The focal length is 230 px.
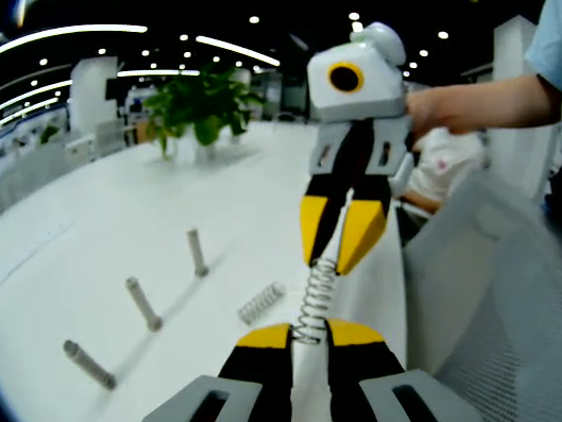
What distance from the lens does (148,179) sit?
20.48 inches

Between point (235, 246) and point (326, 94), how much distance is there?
0.21 meters

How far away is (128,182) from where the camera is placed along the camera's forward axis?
504 millimetres

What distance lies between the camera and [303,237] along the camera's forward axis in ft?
0.48

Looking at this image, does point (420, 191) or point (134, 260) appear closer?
point (134, 260)

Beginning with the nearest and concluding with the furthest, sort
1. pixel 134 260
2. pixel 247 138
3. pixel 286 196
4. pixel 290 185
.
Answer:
pixel 134 260
pixel 286 196
pixel 290 185
pixel 247 138

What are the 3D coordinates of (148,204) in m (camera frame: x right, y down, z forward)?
(-0.261, -0.014, 0.388)

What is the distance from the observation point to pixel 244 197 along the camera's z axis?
1.401ft

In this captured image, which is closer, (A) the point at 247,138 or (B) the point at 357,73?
(B) the point at 357,73

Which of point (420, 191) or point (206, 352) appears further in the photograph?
point (420, 191)

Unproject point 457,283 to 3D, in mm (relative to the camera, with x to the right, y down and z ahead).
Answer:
(176, 72, 167)

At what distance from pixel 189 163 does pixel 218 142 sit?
320 millimetres

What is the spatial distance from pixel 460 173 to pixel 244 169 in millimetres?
810

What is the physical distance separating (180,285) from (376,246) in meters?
0.26

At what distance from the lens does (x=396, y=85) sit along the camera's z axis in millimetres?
134

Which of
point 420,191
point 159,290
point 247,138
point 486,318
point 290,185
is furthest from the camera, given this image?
point 247,138

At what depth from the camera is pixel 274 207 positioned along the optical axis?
0.39 m

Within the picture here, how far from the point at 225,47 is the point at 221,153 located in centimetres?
519.5

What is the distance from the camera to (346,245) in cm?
12.7

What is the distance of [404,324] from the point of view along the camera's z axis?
17.5cm

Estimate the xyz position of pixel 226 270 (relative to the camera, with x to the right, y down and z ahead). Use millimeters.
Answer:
(-63, 67, 247)

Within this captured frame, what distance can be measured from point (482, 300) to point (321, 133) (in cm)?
21.8

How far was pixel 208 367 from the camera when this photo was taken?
5.56 inches
